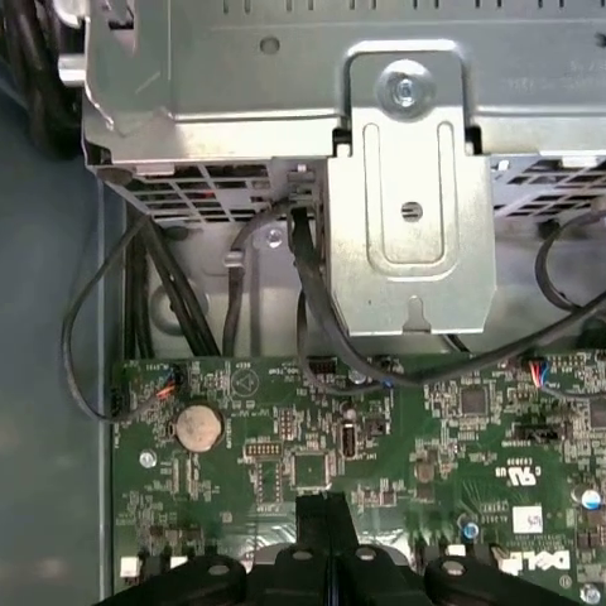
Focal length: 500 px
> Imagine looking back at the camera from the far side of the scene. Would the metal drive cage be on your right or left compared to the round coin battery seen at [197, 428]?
Left.
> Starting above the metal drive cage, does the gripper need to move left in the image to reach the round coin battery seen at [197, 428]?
Yes.
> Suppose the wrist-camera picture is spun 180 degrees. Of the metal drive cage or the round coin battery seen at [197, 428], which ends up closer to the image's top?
The round coin battery.
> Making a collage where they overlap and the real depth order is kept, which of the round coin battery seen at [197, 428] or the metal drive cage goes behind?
The round coin battery.
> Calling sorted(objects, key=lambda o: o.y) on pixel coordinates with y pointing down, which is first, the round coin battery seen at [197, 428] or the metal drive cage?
The metal drive cage.
